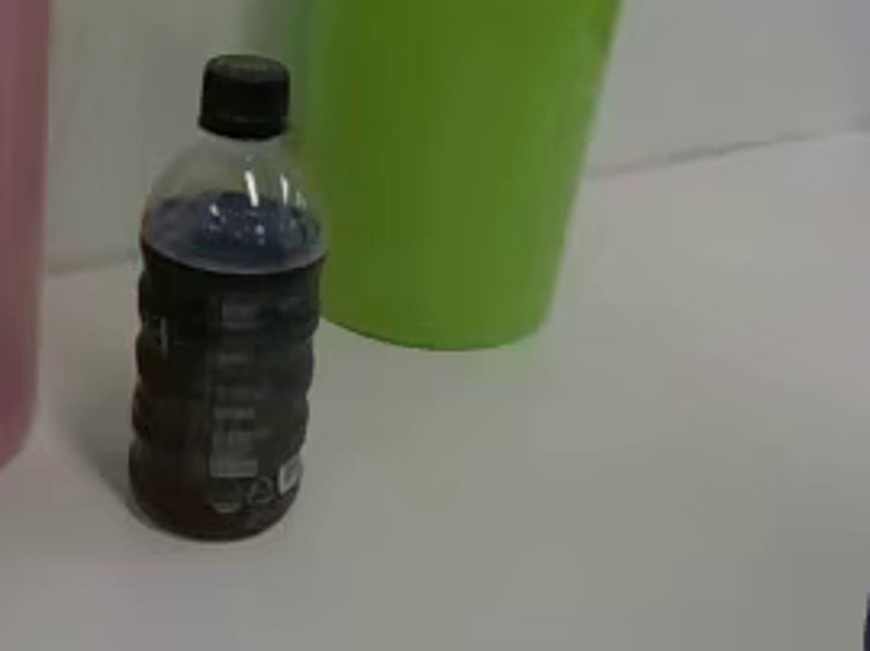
For a close-range photo scan at the same distance, which of the bottle at pixel (230, 256) or the black cap at pixel (249, 98) would take fewer shots to cover completely?
the black cap
Would a computed width ratio of the black cap at pixel (249, 98) over the bottle at pixel (230, 256) above one be a mistake?
yes
